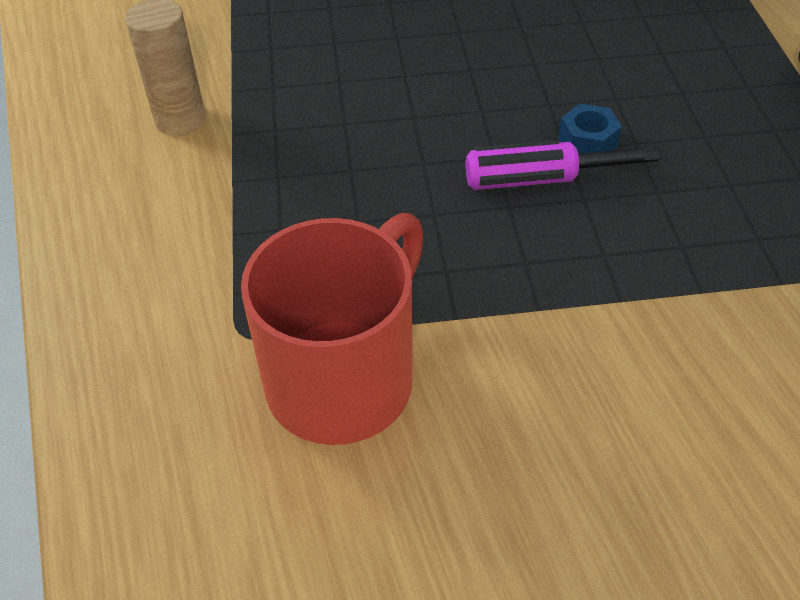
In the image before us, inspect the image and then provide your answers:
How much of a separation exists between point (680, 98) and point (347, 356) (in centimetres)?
33.8

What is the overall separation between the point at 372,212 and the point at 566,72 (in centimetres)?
18.6

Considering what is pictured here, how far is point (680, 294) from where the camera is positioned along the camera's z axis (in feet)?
1.609

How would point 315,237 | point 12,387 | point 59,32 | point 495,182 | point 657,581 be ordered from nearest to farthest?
point 657,581
point 315,237
point 495,182
point 59,32
point 12,387

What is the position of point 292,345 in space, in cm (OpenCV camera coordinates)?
(-4.5, 1.9, 37.7)

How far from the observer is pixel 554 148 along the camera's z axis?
0.531 meters

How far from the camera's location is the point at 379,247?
42.0 cm

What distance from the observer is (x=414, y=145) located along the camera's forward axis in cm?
57.2

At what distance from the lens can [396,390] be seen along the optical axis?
0.425m

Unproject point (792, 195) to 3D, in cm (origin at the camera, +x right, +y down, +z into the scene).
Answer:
(23.3, -6.2, 53.8)

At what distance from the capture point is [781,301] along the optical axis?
48.7 centimetres

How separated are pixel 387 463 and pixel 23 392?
0.979m

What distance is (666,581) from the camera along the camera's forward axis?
0.389 metres

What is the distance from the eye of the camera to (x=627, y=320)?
1.575 feet

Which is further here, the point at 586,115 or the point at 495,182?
the point at 586,115

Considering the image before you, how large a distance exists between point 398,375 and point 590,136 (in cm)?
22.0

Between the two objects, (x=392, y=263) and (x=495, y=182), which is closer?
(x=392, y=263)
